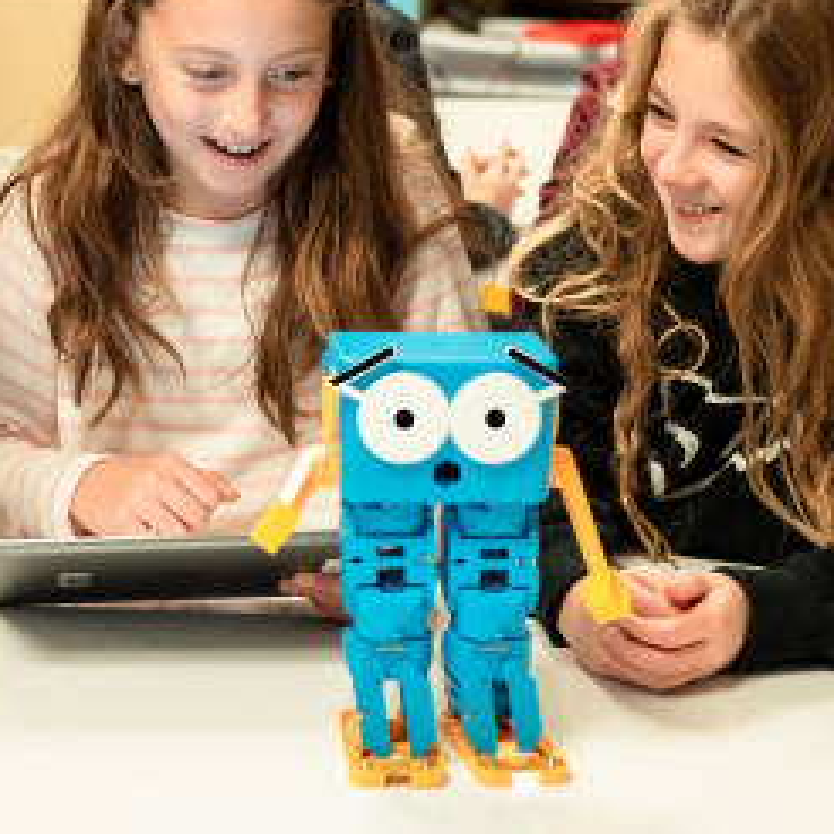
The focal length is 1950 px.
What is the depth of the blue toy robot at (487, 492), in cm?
101.0
